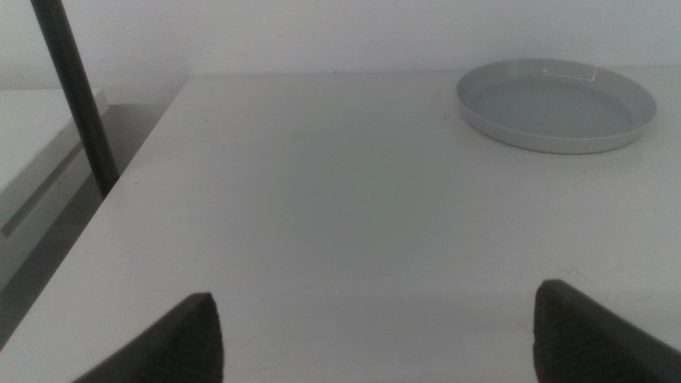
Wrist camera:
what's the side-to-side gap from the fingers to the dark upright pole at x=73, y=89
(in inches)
left: 8.9 in
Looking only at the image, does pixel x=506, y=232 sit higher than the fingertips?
yes
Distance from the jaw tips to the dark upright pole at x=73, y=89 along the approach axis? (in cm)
about 30.0 cm
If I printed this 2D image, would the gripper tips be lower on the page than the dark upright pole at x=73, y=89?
yes
